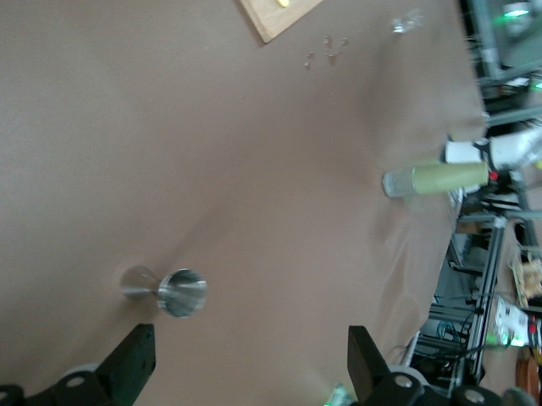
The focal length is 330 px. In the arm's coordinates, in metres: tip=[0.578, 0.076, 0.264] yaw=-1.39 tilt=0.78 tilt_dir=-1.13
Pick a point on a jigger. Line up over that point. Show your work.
Jigger: pixel (165, 288)
Going straight down, the gripper lands at: (94, 282)
Offset right in the image ≈ 0.040 m
Offset up in the image ≈ -0.002 m
Image right, in the arm's axes = (cos(yaw), sin(yaw)) = (cos(-1.39), sin(-1.39)) = (0.180, -0.984)
Image up, in the arm's axes = (-sin(yaw), cos(yaw)) = (0.984, 0.180)
Move = offset right × image right + offset up × image up = 0.040 × (0.180, -0.984) + (-0.002) × (0.984, 0.180) = (0.005, -0.040) m
Target = tip + move = (0.578, 0.076) + (0.005, -0.040) = (0.583, 0.036) m
Distance to move = √(0.005² + (-0.040)²) = 0.040 m
Lined up already (within 0.02 m)? 0.040 ≥ 0.02, so no
